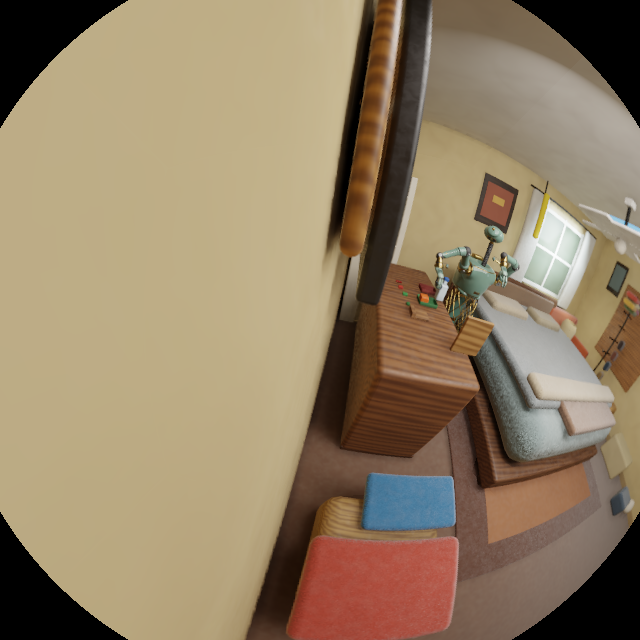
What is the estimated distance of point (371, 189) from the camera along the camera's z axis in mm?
283

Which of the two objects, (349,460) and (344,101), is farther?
(349,460)

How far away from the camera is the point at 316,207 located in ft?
0.692

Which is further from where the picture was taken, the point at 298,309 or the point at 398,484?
the point at 398,484

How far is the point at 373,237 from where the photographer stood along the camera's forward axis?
0.571 m

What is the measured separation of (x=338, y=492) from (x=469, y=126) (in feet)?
11.697

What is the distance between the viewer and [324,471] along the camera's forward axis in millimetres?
1230

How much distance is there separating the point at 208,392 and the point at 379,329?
3.634ft

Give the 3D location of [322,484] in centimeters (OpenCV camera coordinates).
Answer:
(1.6, 103.5, 115.3)

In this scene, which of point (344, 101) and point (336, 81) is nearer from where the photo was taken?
point (336, 81)

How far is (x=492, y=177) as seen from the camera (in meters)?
1.878

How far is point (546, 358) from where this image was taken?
1290mm

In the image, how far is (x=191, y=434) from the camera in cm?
7.1

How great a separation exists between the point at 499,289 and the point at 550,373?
145.7 centimetres

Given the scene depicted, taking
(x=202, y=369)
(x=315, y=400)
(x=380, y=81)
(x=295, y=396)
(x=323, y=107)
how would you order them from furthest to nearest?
(x=315, y=400) → (x=295, y=396) → (x=380, y=81) → (x=323, y=107) → (x=202, y=369)

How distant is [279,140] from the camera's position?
0.085 metres

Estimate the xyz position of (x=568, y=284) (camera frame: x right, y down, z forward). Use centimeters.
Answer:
(427.0, -61.0, 210.8)

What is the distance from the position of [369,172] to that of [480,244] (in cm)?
318.7

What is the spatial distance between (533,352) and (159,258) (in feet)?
7.698

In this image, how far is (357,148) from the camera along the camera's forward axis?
0.827 feet

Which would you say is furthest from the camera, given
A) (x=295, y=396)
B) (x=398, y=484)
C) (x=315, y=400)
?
(x=315, y=400)

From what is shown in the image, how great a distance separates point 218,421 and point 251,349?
0.046 m

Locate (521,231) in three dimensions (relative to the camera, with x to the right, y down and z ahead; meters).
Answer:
(2.815, -1.237, 2.068)
